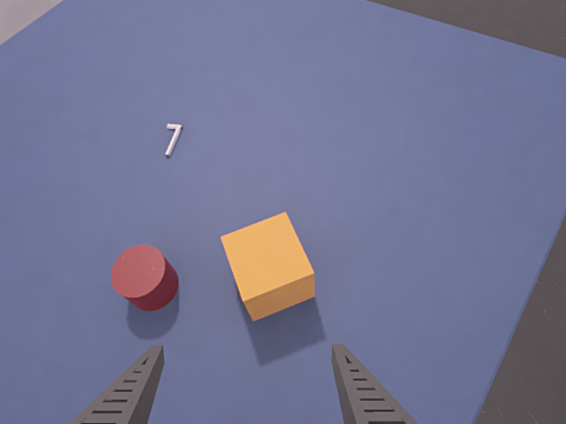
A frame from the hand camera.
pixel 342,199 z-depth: 11.8 in
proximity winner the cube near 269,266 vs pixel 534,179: the cube near 269,266
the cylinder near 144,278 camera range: 9.8 in
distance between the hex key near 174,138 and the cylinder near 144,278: 5.4 in
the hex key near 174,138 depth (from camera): 13.3 in
